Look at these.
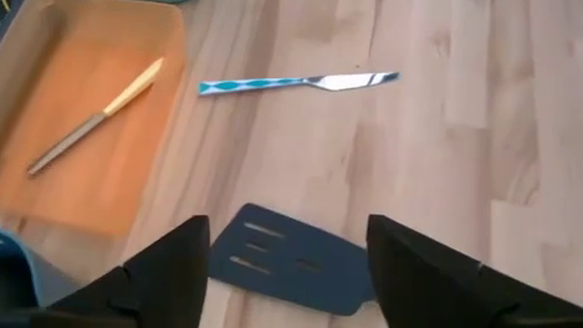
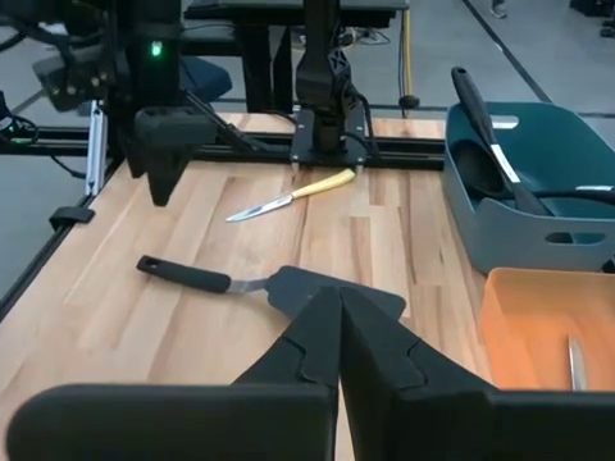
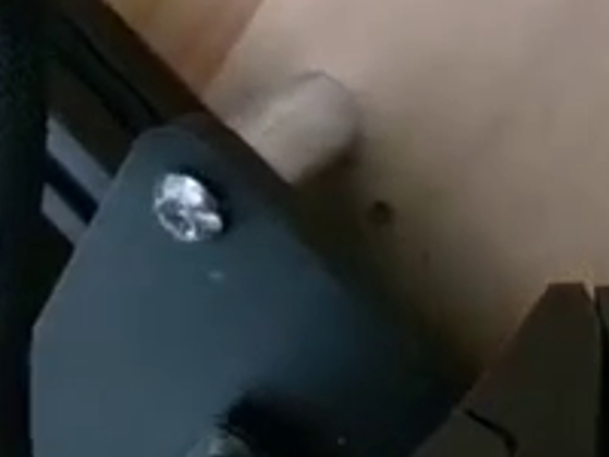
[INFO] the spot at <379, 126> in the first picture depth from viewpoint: 0.45 metres
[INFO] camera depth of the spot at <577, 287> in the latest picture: 0.10 metres
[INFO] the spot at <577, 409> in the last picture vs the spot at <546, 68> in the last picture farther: the spot at <546, 68> in the last picture
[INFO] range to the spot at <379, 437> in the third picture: 0.13 metres
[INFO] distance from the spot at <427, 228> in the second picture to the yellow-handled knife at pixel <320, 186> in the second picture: 0.17 metres
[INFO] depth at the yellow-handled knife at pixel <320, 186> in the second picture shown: 0.65 metres
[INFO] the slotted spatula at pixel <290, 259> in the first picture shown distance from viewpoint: 0.37 metres
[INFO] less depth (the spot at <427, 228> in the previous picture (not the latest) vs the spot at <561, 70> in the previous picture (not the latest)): the spot at <427, 228> in the previous picture (not the latest)
